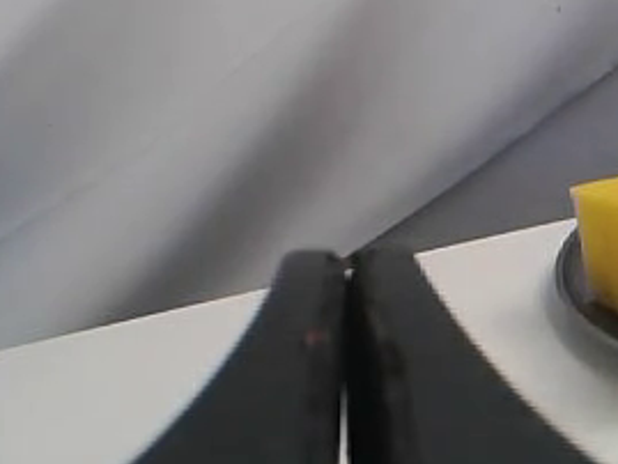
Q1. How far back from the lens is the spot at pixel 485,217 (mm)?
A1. 764 mm

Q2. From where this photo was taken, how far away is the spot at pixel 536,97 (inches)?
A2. 28.5 in

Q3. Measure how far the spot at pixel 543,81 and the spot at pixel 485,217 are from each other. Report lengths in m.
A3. 0.102 m

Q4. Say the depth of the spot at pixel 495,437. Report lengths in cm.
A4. 8.2 cm

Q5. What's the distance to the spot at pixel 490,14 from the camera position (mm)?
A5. 693 mm

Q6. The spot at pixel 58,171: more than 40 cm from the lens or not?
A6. Yep

